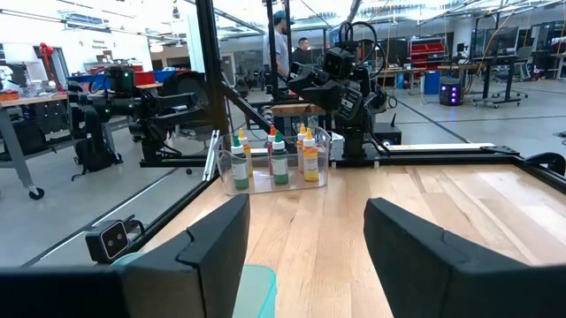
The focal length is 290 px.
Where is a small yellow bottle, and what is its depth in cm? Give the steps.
Location: (309, 145)
Edges: (310, 129), (310, 180)
Span in pixels = 180 - 129 = 51 px
True span: about 11.6 cm
Depth = focal length * true span / span in pixels = 290 * 11.6 / 51 = 66.0 cm
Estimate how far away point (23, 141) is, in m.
3.11
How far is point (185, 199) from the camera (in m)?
0.62
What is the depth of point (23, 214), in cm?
263.2
